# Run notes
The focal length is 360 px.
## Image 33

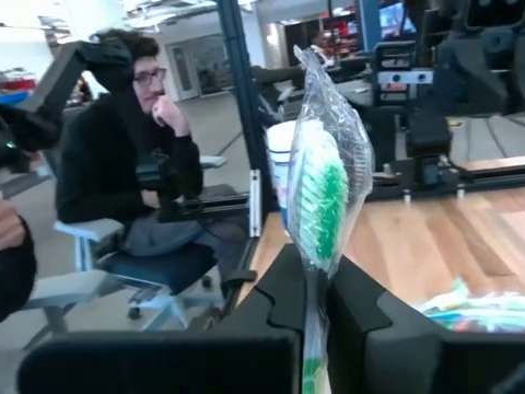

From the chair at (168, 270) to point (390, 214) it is 924 mm.
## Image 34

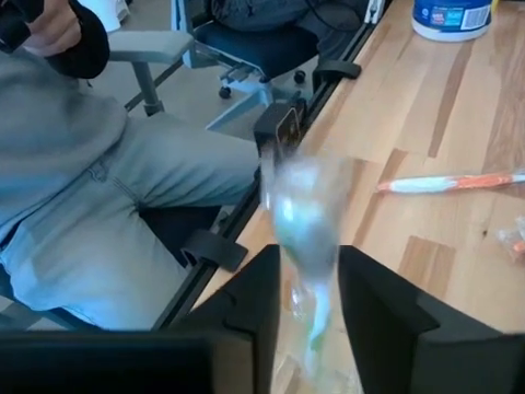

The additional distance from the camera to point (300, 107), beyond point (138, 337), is 376 mm.
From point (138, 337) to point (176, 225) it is 752 mm.
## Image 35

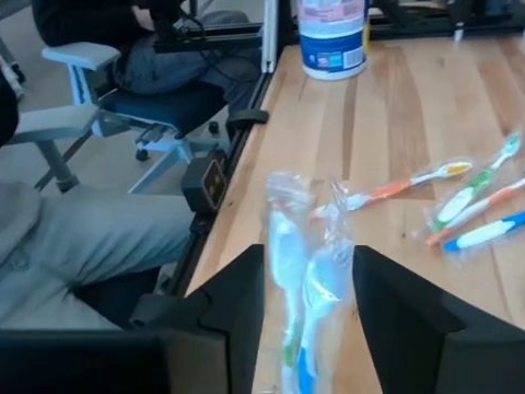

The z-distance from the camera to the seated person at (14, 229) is 644 mm.
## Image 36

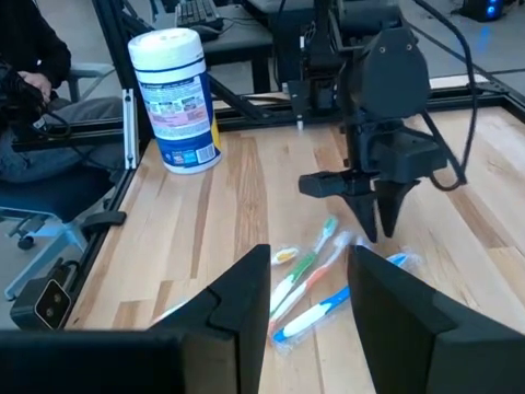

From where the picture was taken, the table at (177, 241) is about 493 mm away.
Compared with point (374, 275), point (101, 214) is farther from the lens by 459 mm.
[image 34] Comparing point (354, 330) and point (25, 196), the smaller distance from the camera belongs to point (354, 330).
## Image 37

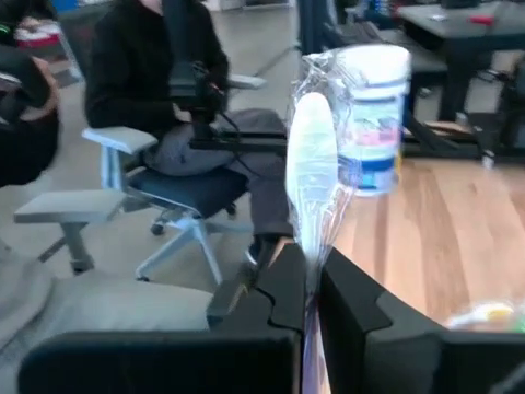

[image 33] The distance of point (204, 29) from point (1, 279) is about 5410 mm.
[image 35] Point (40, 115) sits 789 mm from the camera.
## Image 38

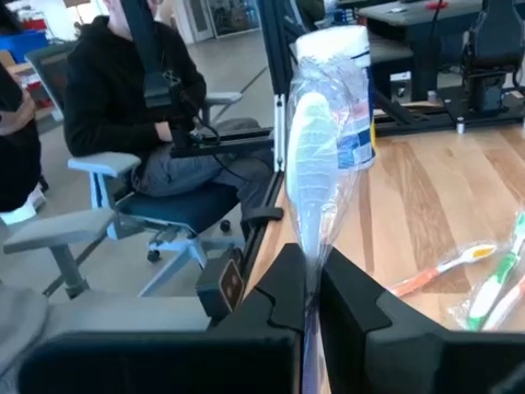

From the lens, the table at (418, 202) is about 474 mm away.
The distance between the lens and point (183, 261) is 1706 mm.
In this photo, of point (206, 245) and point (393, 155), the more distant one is point (206, 245).
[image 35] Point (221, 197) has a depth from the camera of 407 mm.
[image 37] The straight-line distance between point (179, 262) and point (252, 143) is 1176 mm.
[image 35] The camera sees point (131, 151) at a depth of 2052 mm.
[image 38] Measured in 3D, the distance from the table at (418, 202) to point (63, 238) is 688 mm.
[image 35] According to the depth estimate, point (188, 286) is 342 mm from the camera.
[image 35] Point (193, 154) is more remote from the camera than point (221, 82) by 477 mm.
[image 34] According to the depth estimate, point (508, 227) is 294 mm from the camera.
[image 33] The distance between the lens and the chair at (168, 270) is 1359 mm.
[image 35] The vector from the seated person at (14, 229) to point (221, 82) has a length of 867 mm.
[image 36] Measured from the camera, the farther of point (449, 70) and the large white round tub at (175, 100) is point (449, 70).
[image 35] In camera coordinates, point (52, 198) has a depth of 770 mm.
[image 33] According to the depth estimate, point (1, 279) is 621 mm from the camera.
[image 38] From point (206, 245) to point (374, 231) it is 1381 mm.
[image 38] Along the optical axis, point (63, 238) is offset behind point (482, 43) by 198 mm.
